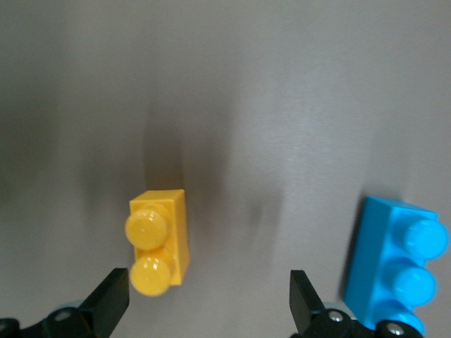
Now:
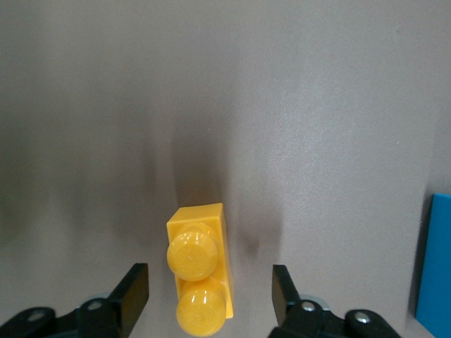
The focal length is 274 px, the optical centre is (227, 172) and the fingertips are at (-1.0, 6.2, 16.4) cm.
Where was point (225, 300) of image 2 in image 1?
[172, 268]
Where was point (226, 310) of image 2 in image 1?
[172, 277]
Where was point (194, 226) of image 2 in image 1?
[152, 205]
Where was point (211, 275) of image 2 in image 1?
[163, 247]
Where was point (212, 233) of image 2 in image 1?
[166, 212]
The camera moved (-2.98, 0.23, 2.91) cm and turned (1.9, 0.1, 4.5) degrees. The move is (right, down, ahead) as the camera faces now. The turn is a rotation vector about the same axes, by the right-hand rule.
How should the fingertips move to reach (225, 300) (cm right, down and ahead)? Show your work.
Match in image 1: (172, 268)
Lens distortion: small
Corrected for the turn = (172, 268) rotated by (-1.9, -0.1, -4.5) degrees = (179, 282)
Shift in x = 179 − 225 = -46 px
Pixels from centre = 179 − 227 = -48 px
Depth = (focal length × move right − pixels from centre × move ahead) / shift = (274 × (-2.98) − (-48) × 2.91) / (-46) = (-816.52 − (-139.68)) / (-46) = -676.84 / (-46) = 14.7 cm
Right of the camera = (x − centre x) × depth / focal length = (225 − 227) × 14.7 / 274 = -0.1 cm
Down from the camera = (y − centre y) × depth / focal length = (300 − 172) × 14.7 / 274 = 6.9 cm
Offset = (right, down, depth) − fingertips = (-0.1, 6.9, 14.7) − (-1.0, 6.2, 16.4) = (0.9, 0.7, -1.7) cm
If I closed now, would that point be between the fingertips? yes
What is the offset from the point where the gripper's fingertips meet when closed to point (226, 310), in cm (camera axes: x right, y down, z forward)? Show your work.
Match in image 1: (172, 277)
Lens distortion: small
Corrected for the turn = (172, 277) rotated by (-1.9, -0.1, -4.5) degrees = (180, 292)
Shift in x = 180 − 226 = -46 px
Pixels from centre = 180 − 227 = -47 px
Depth = (focal length × move right − pixels from centre × move ahead) / shift = (274 × (-2.98) − (-47) × 2.91) / (-46) = (-816.52 − (-136.77)) / (-46) = -679.75 / (-46) = 14.8 cm
Right of the camera ≈ -0.1 cm
Down from the camera ≈ 7.6 cm
Offset = (right, down, depth) − fingertips = (-0.1, 7.6, 14.8) − (-1.0, 6.2, 16.4) = (0.9, 1.4, -1.6) cm
If I closed now, would that point be between the fingertips? maybe
